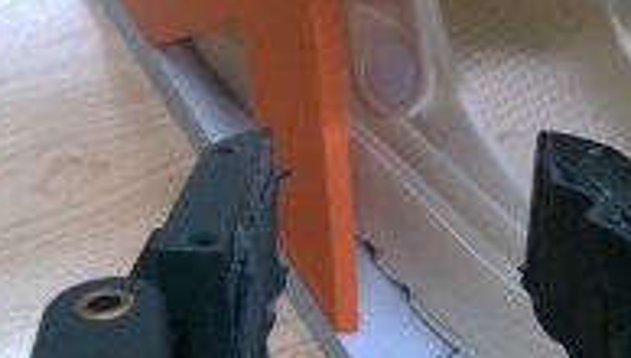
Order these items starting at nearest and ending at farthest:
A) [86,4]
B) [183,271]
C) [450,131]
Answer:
[183,271]
[450,131]
[86,4]

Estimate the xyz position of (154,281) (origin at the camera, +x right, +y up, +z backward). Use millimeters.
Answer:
(-18, -11, -78)

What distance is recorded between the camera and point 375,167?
7.44 inches

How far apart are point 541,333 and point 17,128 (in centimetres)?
15.8

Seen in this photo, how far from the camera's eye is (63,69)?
0.226 metres

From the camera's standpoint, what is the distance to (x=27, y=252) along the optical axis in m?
0.191

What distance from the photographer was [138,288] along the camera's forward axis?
7.6 centimetres

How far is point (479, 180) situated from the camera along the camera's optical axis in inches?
6.73

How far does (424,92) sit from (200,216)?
0.099 meters

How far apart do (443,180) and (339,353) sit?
0.057m

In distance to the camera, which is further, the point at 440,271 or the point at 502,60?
the point at 502,60

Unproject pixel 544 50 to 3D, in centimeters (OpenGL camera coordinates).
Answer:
(7.3, 4.1, -22.2)

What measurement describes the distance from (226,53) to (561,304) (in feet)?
0.478

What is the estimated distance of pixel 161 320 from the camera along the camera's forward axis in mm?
71

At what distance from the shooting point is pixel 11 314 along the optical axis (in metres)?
0.181

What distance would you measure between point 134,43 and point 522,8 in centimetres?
12.7

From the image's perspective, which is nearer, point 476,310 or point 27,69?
point 476,310

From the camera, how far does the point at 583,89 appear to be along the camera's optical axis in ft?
0.710

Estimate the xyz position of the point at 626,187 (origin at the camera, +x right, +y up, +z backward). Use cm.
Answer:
(3.8, -0.1, -8.6)

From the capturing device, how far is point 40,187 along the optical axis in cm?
20.2

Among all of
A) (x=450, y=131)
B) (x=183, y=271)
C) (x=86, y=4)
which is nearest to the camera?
(x=183, y=271)

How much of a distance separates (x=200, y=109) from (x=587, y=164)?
14.6cm
